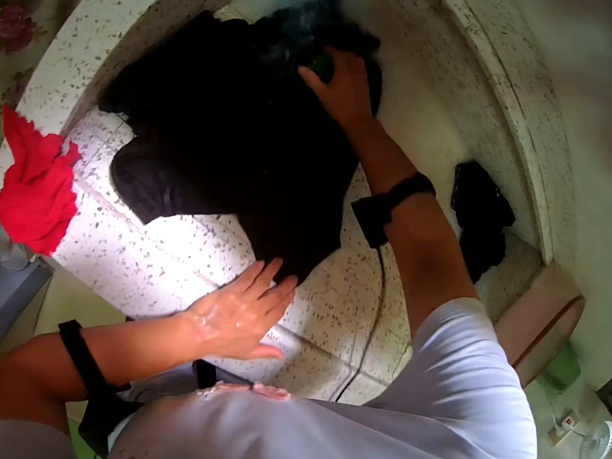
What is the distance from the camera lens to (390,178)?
0.33m

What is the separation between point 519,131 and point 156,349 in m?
0.53

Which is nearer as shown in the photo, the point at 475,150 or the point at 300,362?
the point at 300,362

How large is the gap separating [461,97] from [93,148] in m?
0.54

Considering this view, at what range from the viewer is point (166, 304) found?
30.0cm

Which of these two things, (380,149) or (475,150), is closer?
(380,149)

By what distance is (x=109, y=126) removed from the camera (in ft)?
0.82

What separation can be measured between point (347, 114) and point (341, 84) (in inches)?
1.70

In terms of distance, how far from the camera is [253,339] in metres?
0.30

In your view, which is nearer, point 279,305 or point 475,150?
point 279,305

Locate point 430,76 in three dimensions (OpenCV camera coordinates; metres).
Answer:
(0.226, -0.264, 0.412)

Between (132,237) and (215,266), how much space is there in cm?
10.6

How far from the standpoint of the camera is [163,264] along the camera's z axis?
0.28m

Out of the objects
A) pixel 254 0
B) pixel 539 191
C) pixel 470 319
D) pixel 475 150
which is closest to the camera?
pixel 470 319

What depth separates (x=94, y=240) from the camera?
0.806ft

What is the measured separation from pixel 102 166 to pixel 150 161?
0.06 metres

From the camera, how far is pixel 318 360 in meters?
0.40

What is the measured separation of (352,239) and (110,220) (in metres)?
0.34

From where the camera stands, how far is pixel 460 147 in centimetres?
51.1

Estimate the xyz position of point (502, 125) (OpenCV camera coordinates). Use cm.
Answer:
(32.2, -16.0, 35.3)

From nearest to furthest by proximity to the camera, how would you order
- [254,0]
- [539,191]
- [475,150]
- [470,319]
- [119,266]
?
1. [470,319]
2. [119,266]
3. [254,0]
4. [539,191]
5. [475,150]

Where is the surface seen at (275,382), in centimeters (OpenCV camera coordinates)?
(-4.3, 24.2, 40.0)

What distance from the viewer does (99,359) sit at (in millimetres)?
182
